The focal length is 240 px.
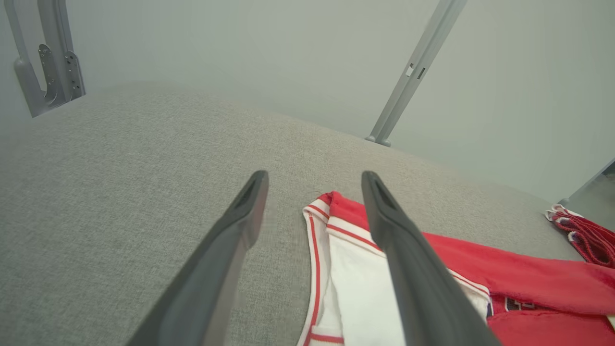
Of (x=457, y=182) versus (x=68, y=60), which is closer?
(x=457, y=182)

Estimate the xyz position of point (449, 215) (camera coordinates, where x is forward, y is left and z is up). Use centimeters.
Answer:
(33.0, -19.9, -6.9)

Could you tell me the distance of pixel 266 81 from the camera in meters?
0.699

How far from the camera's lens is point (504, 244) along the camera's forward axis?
318 mm

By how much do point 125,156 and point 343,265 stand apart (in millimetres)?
245

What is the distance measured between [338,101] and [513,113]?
0.579m

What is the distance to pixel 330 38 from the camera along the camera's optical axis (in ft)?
2.054

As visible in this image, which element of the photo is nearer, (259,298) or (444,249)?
(259,298)

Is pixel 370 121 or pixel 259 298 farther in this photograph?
pixel 370 121

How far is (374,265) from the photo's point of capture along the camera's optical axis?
224mm

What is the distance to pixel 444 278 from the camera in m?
0.063

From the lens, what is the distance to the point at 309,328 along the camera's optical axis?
0.171 meters

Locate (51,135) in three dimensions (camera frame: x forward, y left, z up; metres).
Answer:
(0.233, 0.271, 0.033)

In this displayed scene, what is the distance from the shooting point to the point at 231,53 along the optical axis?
2.127ft

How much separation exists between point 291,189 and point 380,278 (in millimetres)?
128

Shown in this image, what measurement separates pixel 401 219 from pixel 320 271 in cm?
14.6

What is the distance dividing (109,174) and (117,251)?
0.087 metres

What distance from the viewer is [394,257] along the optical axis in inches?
2.96

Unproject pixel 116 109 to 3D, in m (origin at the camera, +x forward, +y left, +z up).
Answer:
(0.299, 0.251, 0.075)

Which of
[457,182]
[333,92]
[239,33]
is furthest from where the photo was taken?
[333,92]

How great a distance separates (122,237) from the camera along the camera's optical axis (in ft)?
0.582

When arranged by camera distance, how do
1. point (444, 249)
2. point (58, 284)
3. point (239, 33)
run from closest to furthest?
point (58, 284) < point (444, 249) < point (239, 33)

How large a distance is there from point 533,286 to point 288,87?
0.670 metres
